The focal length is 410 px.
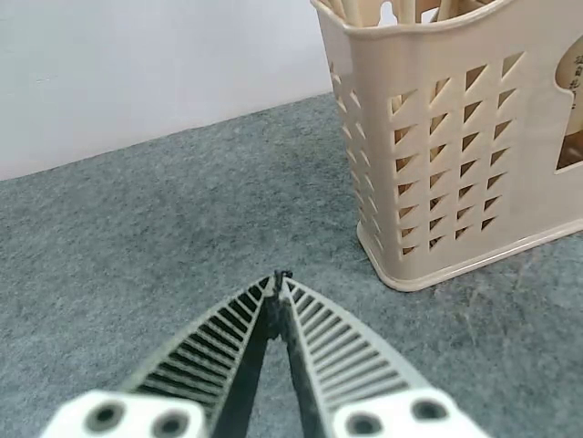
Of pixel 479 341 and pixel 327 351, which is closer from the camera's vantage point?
pixel 327 351

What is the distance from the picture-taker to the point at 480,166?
198 millimetres

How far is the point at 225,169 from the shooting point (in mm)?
396

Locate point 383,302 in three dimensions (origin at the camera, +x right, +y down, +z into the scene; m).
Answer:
(0.056, 0.051, 0.249)

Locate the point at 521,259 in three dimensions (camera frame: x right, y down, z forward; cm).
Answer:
(13.8, 2.5, 24.7)

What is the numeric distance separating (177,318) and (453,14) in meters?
0.24

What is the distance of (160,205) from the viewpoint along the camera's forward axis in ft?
1.24

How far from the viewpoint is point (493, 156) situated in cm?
19.6

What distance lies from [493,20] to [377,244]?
0.440 feet

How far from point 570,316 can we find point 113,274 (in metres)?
0.31

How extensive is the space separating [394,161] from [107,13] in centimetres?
34.4

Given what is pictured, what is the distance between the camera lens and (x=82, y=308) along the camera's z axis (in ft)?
1.00

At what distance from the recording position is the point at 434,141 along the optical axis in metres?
0.18

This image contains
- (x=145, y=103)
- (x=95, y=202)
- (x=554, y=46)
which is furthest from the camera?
(x=145, y=103)

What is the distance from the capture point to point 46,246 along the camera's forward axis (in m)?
0.37

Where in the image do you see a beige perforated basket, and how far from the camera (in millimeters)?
(437, 137), 179 millimeters

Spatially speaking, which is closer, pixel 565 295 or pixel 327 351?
pixel 327 351

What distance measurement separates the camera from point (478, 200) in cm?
21.4
